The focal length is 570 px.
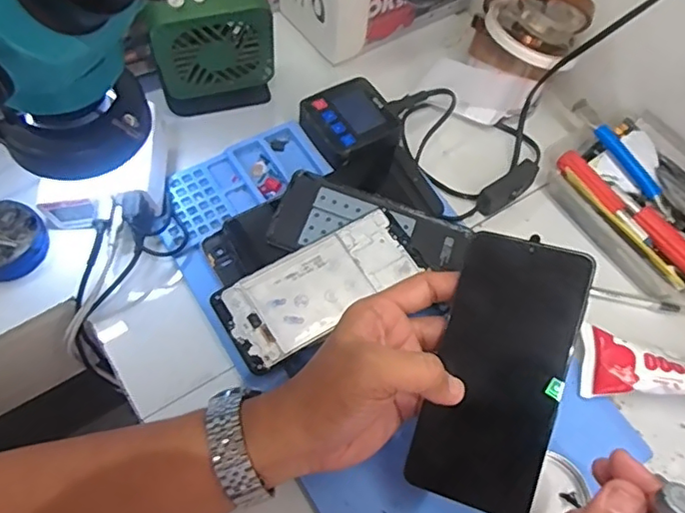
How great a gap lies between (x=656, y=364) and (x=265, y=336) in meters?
0.278

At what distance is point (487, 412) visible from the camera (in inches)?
13.02

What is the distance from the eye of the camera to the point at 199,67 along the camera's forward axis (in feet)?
1.617

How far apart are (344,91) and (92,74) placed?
239mm

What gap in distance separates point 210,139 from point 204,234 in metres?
0.120

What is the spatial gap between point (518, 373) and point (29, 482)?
29.1 cm

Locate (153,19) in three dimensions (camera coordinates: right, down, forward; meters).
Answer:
(-0.139, -0.173, 0.432)

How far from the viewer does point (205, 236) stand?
45.6cm

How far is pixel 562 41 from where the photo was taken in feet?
1.623

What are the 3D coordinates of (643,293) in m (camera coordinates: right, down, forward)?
(0.246, 0.031, 0.470)

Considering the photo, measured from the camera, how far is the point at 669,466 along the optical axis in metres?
0.402

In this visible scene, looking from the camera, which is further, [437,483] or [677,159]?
[677,159]

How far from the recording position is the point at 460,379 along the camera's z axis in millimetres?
330

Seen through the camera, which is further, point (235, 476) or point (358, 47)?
point (358, 47)

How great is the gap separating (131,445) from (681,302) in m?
0.420

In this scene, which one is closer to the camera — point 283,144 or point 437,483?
point 437,483

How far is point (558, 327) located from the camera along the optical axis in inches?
12.92

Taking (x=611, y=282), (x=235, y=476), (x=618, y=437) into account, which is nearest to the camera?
(x=235, y=476)

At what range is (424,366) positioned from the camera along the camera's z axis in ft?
0.999

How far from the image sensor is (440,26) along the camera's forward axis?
2.075ft

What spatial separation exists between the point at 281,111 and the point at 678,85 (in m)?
0.342

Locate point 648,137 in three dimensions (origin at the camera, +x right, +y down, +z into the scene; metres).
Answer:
(0.263, -0.102, 0.502)

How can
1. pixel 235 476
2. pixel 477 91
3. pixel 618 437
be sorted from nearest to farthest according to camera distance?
pixel 235 476
pixel 618 437
pixel 477 91
